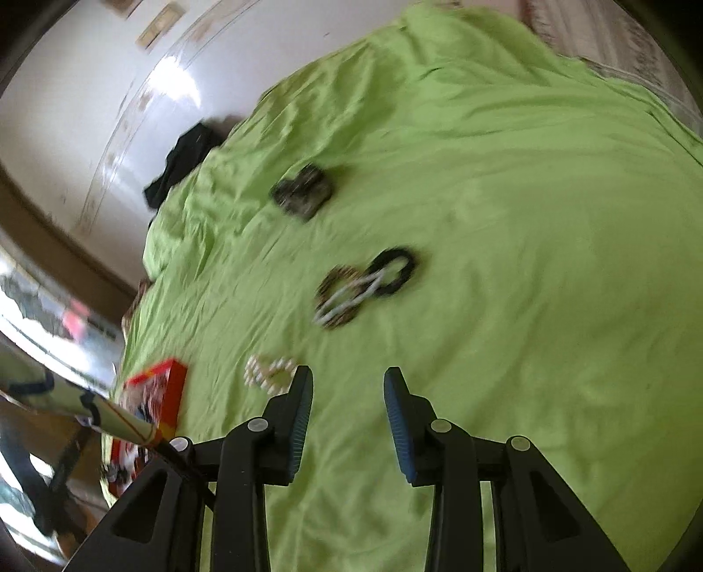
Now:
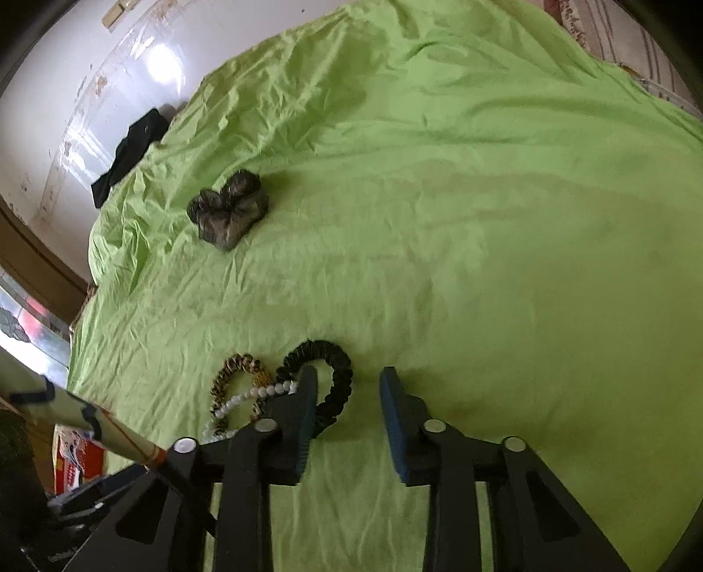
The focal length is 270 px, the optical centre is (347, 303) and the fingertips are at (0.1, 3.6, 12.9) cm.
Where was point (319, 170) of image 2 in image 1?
[369, 162]
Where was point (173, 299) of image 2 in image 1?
[259, 259]
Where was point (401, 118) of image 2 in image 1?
[421, 123]
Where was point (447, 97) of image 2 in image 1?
[451, 107]
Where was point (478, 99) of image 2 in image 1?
[472, 106]
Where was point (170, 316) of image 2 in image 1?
[260, 269]
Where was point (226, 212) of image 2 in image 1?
[305, 192]
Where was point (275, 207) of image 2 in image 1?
[339, 189]
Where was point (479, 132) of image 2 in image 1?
[474, 128]
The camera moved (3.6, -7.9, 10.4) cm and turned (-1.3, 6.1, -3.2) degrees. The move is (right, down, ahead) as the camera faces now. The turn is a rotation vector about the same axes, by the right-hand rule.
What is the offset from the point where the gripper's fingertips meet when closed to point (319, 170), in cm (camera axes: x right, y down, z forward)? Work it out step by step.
In image 1: (369, 162)
Lens distortion: too large to triangulate
Depth by eye ≈ 26.1 cm
Right of the camera ≈ -2.9 cm
Down from the camera ≈ -14.1 cm
Offset = (right, down, depth) - fingertips = (-2.9, -14.1, 26.1) - (0.1, 3.6, 12.9) = (-3.0, -17.7, 13.2) cm
Would closing now pinch that exact spot? no
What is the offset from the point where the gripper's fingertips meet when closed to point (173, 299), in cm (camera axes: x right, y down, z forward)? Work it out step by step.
In image 1: (259, 259)
Lens distortion: too large to triangulate
Depth by eye ≈ 28.4 cm
Right of the camera ≈ -21.5 cm
Down from the camera ≈ -0.6 cm
Offset = (right, down, depth) - fingertips = (-21.5, -0.6, 28.4) - (0.1, 3.6, 12.9) = (-21.6, -4.2, 15.5) cm
Would closing now pinch that exact spot? no
